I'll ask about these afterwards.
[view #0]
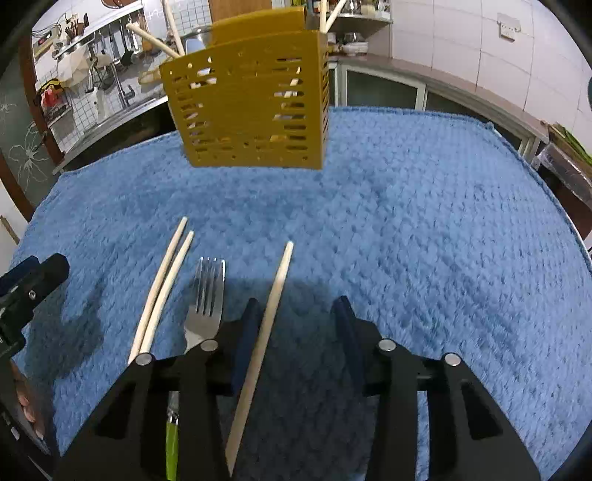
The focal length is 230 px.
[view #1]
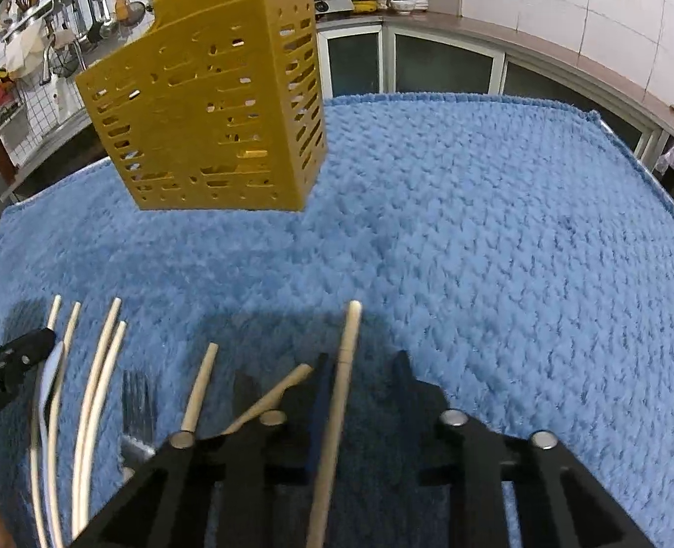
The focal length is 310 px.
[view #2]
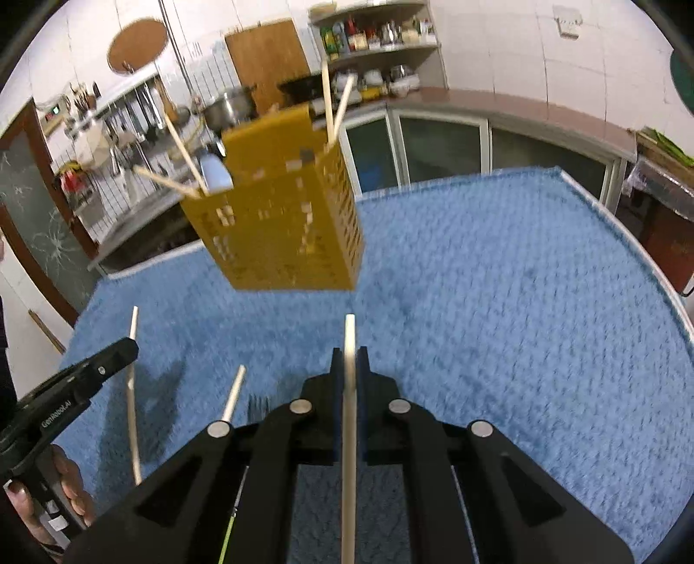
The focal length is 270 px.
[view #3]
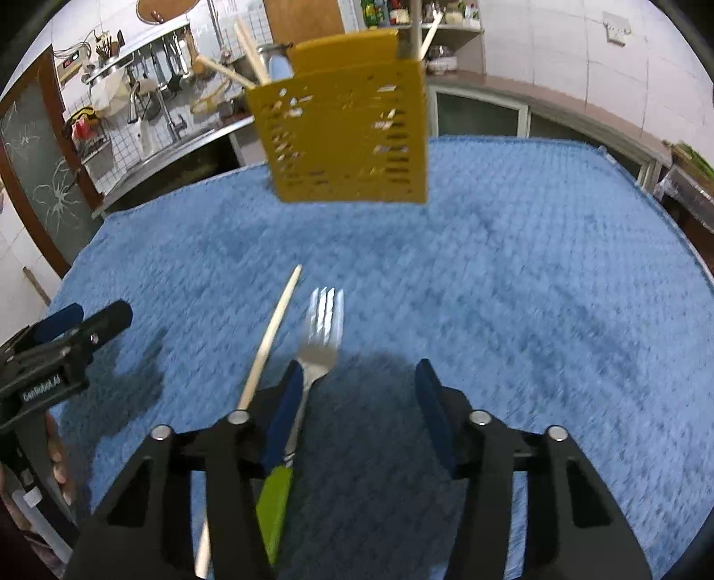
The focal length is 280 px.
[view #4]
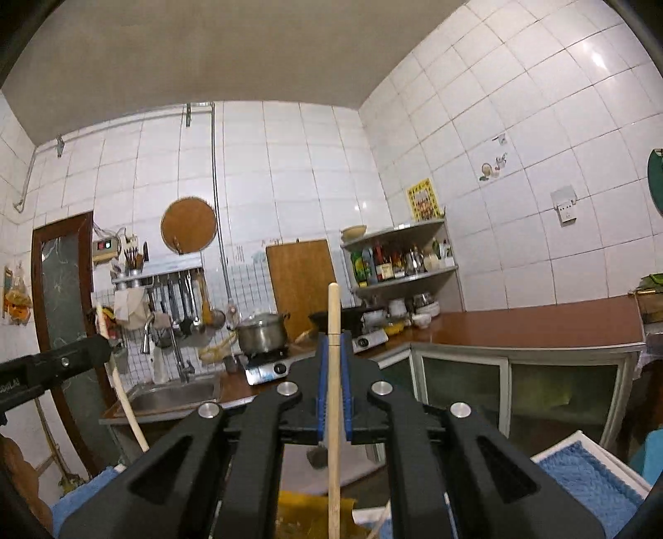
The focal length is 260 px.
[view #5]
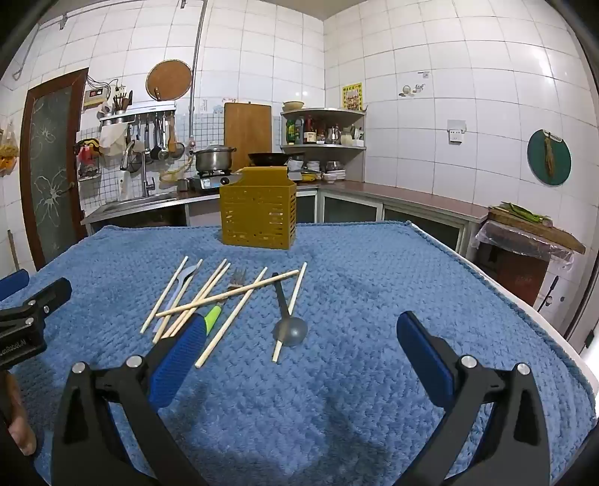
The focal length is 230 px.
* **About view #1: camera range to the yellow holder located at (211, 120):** 14.2 cm
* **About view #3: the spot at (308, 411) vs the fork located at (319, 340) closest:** The spot at (308, 411)
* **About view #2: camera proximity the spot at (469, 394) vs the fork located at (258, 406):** The spot at (469, 394)
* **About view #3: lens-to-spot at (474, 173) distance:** 26.6 cm
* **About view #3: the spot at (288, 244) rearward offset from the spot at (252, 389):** 8.4 cm
